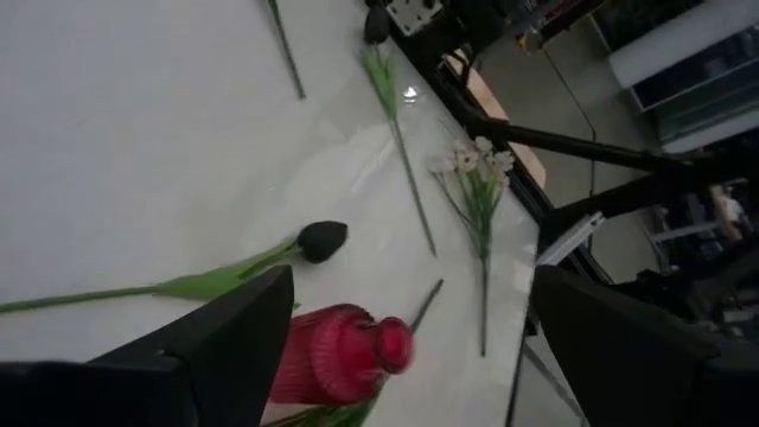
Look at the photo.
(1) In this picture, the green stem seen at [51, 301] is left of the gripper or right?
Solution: left
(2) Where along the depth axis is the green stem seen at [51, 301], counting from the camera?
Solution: ~0.217 meters
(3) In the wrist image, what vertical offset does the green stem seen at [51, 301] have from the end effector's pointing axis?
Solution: 0.064 meters down
